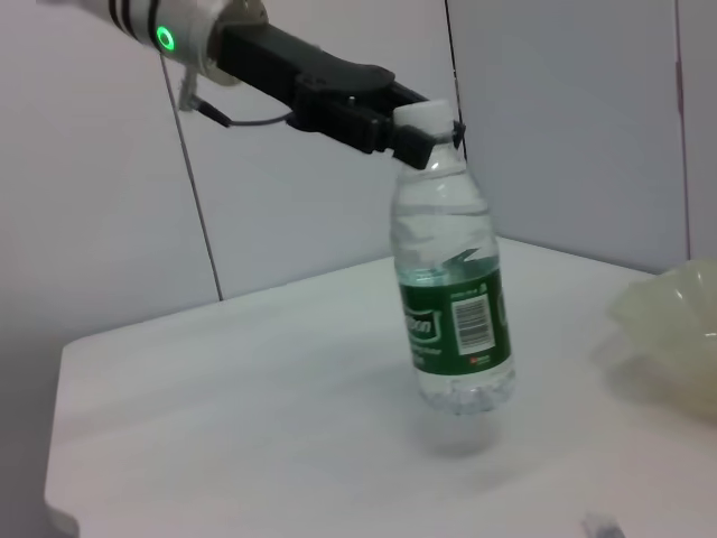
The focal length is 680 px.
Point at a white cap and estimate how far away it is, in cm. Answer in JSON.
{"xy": [431, 117], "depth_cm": 37.7}
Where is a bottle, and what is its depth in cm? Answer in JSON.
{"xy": [444, 243], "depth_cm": 38.4}
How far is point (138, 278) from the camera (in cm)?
85.9
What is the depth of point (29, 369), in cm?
82.9
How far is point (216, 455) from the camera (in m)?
0.499
